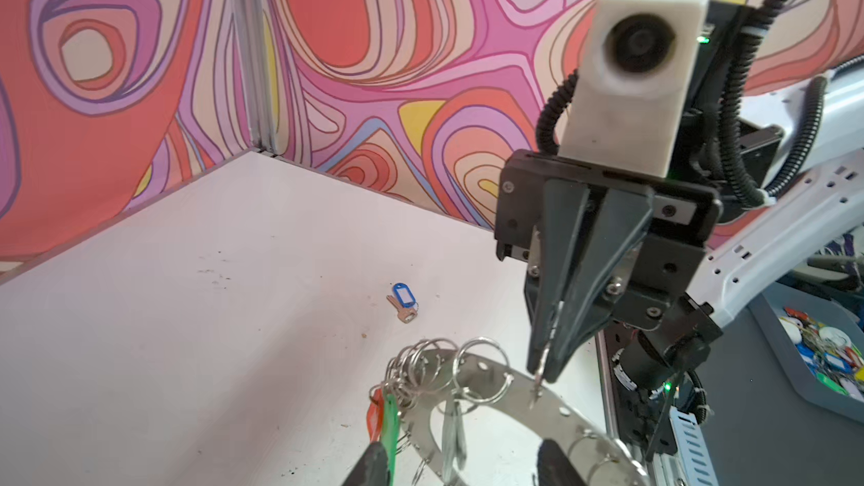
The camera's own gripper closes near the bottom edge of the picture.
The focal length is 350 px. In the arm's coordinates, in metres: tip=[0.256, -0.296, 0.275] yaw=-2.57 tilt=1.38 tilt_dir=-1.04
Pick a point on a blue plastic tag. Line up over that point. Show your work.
Blue plastic tag: pixel (404, 301)
Spot straight below the gripper: below the picture
Gap right in the picture ≈ -0.023 m
Gap up in the picture ≈ 0.324 m
Picture right, in the arm's axes = (cos(yaw), sin(yaw)) = (cos(-2.57), sin(-2.57)) = (-0.841, -0.541)
Picture up, in the arm's axes = (-sin(yaw), cos(yaw)) = (0.541, -0.841)
Move = gap right × picture right + gap up × picture up = -0.023 × (-0.841, -0.541) + 0.324 × (0.541, -0.841) = (0.195, -0.260) m
Target = tip + move = (0.256, -0.296) + (0.195, -0.260) = (0.451, -0.556) m
Distance to move = √(0.195² + (-0.260)²) = 0.325 m
Already lined up (within 0.02 m)? 0.325 ≥ 0.02, so no
